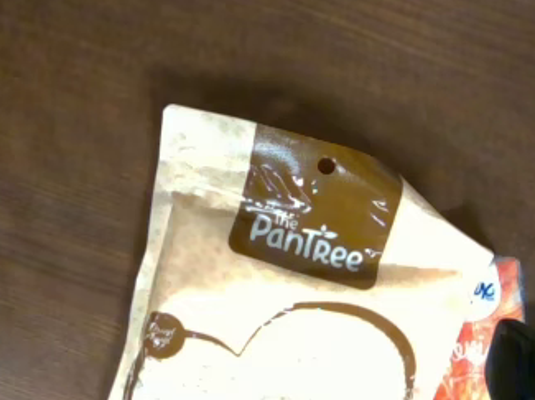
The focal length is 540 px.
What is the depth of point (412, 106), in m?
0.271
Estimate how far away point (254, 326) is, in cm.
25.2
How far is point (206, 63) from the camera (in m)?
0.275
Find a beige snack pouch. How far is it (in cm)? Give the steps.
Pixel: (308, 272)
Edges: (136, 281), (453, 345)
Size in the image = sqrt((453 - 136)^2 + (345 - 281)^2) = 323 px
Actual size ≈ 15.1 cm
Depth = focal length * actual size / size in the image = 540 * 15.1 / 323 = 25.2 cm
